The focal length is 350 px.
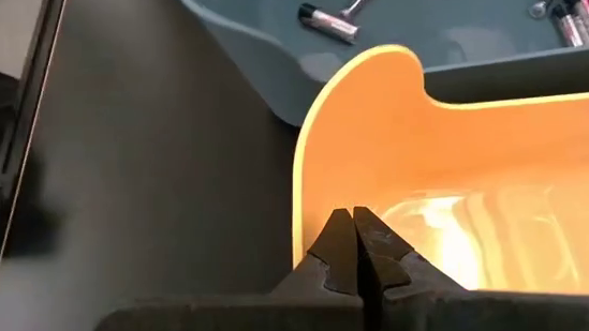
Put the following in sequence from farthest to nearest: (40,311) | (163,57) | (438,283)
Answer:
1. (163,57)
2. (40,311)
3. (438,283)

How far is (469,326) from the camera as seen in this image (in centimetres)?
3.6

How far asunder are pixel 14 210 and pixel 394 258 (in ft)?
0.95

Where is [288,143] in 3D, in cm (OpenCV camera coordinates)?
(-0.4, -1.6, 24.1)

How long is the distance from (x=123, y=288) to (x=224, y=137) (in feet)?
0.38

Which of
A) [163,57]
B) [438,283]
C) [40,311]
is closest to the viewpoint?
[438,283]

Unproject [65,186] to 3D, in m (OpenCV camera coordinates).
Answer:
(-0.164, 0.015, 0.256)

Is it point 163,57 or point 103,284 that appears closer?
point 103,284

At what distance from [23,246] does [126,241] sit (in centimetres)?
7.5

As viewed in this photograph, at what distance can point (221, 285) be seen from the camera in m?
0.21

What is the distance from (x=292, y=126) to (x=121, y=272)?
0.14m

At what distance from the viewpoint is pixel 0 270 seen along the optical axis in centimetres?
23.9

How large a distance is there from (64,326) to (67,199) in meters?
0.09

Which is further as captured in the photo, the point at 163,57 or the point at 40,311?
the point at 163,57

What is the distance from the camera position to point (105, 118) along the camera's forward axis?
27.3 centimetres

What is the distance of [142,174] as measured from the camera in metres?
0.25

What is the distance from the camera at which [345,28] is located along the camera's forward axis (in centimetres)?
25.5

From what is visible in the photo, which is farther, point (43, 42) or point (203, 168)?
point (43, 42)

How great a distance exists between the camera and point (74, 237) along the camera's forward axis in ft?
0.79

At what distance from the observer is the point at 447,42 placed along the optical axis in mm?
246

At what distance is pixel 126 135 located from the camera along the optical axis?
0.864 feet

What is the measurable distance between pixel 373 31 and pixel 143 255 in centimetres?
22.6

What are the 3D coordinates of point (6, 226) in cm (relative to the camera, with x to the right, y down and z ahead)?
(-20.1, 4.3, 25.1)
